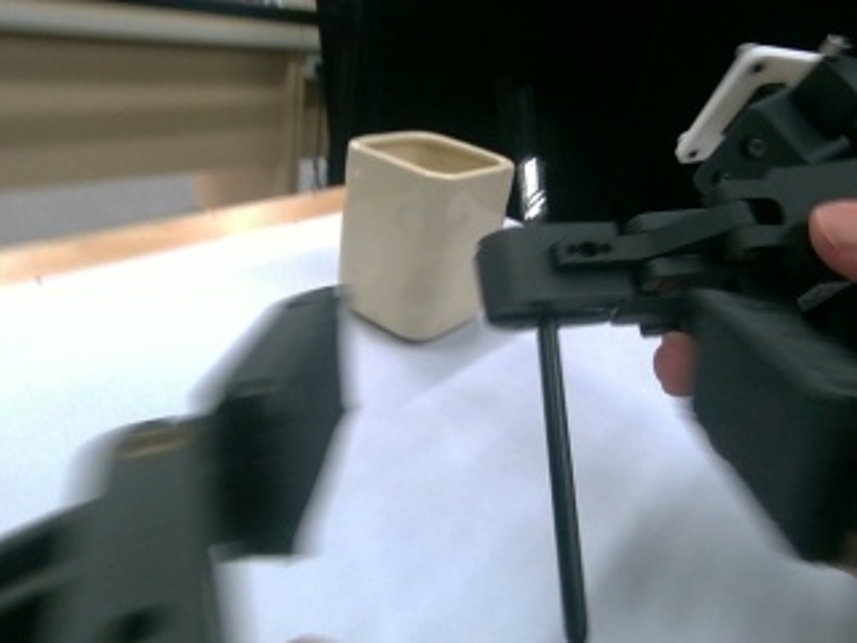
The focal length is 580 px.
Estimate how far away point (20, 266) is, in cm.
39.9
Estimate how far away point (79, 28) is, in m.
1.232
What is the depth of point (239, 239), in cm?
44.9
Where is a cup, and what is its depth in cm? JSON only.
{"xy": [427, 180], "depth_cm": 30.5}
